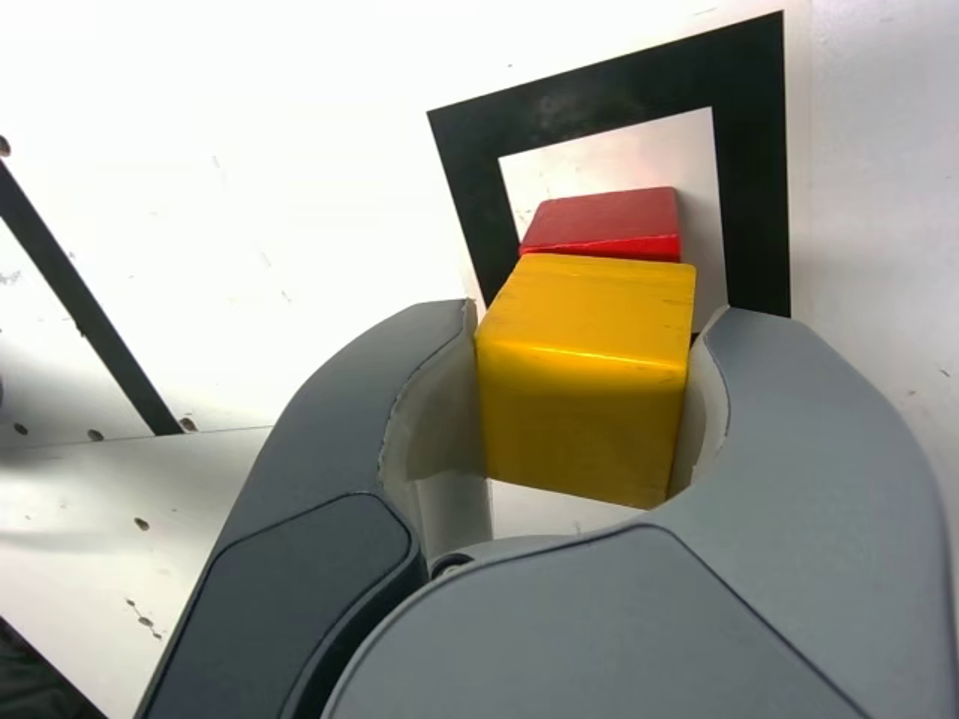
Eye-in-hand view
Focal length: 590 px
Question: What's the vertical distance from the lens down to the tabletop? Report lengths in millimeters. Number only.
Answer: 180

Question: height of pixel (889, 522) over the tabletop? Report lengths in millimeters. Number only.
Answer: 130

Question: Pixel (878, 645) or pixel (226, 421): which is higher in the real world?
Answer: pixel (878, 645)

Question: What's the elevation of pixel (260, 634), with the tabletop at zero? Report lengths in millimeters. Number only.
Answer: 152

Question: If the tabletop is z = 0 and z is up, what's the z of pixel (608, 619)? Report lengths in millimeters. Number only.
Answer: 146

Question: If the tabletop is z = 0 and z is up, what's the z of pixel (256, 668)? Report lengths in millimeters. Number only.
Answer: 155

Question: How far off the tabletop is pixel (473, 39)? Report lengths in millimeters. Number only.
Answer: 0

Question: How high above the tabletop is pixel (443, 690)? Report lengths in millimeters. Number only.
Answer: 155

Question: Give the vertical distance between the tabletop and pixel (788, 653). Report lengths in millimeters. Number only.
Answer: 147

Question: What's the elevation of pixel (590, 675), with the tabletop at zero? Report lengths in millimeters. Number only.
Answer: 152

